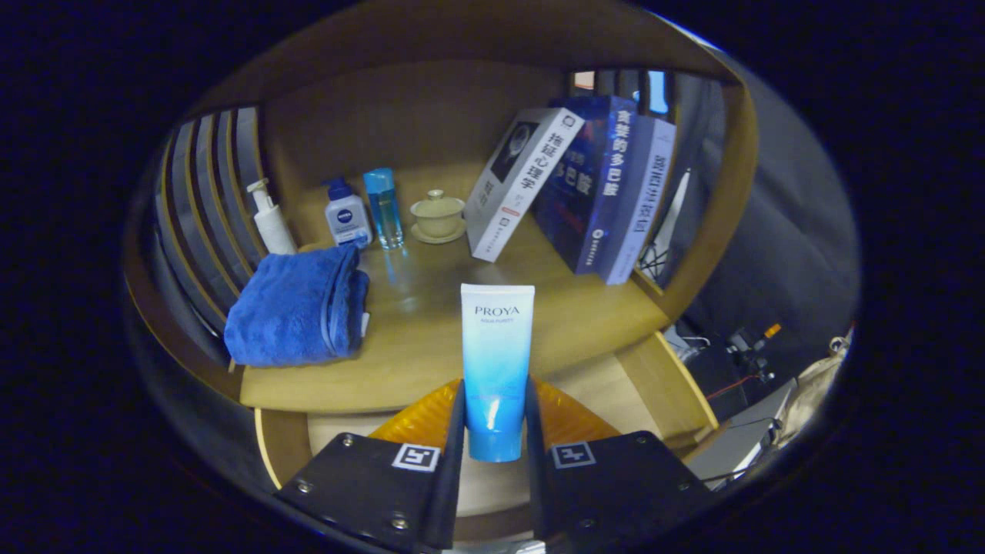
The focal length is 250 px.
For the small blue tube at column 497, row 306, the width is 3 cm.
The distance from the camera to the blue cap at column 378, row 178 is 27 cm.
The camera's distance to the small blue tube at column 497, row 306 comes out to 12 cm.
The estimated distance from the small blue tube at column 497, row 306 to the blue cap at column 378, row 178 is 28 cm.
